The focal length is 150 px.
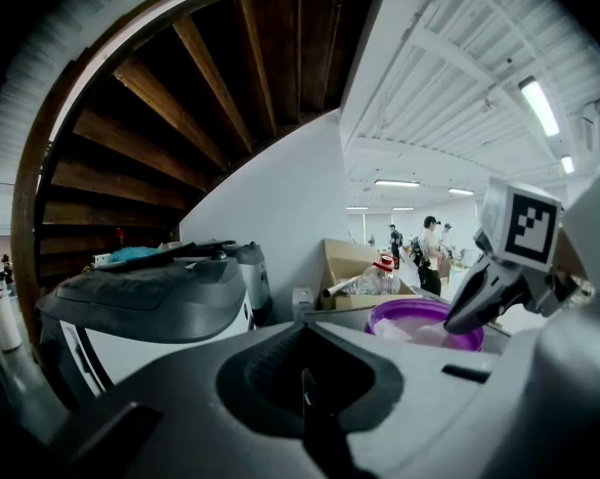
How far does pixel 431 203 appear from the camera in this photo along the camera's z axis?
4.443m

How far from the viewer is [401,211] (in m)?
4.992

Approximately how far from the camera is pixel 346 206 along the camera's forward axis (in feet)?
4.912

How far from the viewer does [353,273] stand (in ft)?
4.023

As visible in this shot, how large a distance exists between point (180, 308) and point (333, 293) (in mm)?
574

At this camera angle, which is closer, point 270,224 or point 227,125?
point 227,125

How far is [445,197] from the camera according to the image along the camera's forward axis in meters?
3.905

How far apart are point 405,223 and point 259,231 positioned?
561.8cm

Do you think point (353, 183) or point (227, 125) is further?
point (353, 183)

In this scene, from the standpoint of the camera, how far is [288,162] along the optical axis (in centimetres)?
139.2

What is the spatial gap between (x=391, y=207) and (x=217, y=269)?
547.8 centimetres

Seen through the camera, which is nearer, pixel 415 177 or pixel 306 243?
pixel 306 243

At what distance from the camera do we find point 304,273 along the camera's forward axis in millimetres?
1457

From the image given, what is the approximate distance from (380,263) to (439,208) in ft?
20.566

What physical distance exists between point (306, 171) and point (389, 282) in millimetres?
1193

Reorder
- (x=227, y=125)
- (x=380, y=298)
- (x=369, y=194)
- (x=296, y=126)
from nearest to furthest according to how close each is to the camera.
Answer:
(x=380, y=298), (x=227, y=125), (x=296, y=126), (x=369, y=194)

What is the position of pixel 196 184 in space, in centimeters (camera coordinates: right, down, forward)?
(-88.0, -47.0, 114.4)

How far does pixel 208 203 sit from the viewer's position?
4.498 feet

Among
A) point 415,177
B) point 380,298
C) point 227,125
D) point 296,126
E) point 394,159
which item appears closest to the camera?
point 380,298

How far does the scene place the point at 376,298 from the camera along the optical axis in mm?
695

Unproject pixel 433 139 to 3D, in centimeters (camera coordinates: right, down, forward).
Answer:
(213.7, -165.3, 177.0)

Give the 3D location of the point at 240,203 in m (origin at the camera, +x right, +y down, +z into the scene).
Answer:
(-0.561, -0.343, 1.388)

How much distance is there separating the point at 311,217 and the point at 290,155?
642mm
